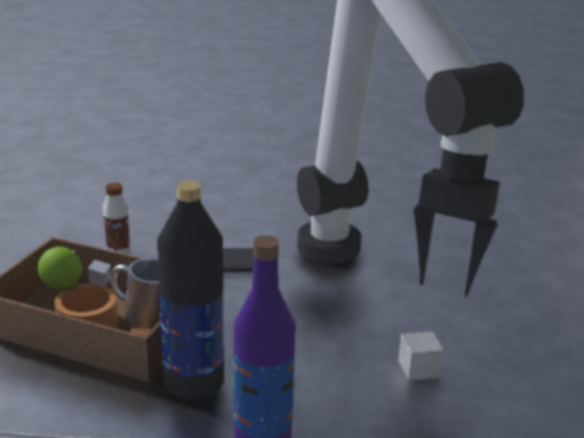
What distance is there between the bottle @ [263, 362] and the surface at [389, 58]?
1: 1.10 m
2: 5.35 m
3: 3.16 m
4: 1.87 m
4
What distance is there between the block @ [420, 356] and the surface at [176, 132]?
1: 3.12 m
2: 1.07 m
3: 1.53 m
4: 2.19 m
2
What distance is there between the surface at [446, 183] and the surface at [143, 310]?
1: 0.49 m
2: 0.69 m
1
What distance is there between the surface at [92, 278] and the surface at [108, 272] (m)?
0.03 m
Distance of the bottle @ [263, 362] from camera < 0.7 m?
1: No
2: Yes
1
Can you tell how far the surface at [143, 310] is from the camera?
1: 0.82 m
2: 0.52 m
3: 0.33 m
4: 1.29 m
4
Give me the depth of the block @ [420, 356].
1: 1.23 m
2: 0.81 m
1
